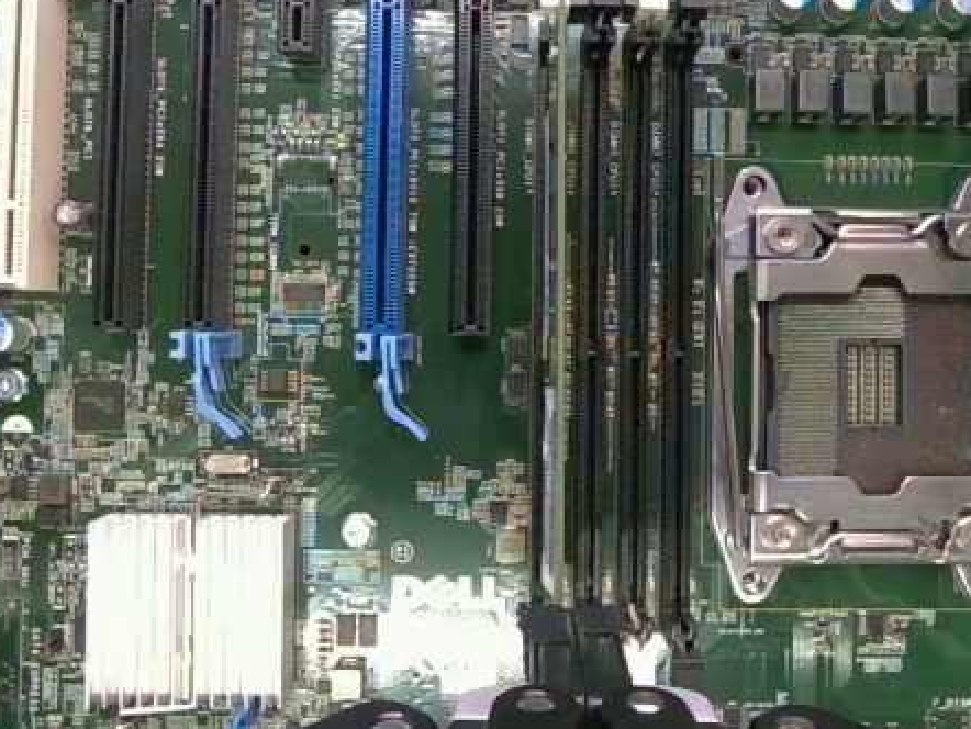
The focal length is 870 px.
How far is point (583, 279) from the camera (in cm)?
20.9
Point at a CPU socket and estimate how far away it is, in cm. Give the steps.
Position in the image: (879, 438)
Edges: (882, 209), (882, 563)
Span in the image = 563 - 209 = 354 px
Real span ~ 8.5 cm
Depth = focal length * real span / span in the image = 870 * 8.5 / 354 = 20.9 cm
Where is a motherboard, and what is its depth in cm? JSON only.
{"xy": [631, 196], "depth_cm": 21.0}
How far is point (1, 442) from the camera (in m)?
0.20
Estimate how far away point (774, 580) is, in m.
0.21
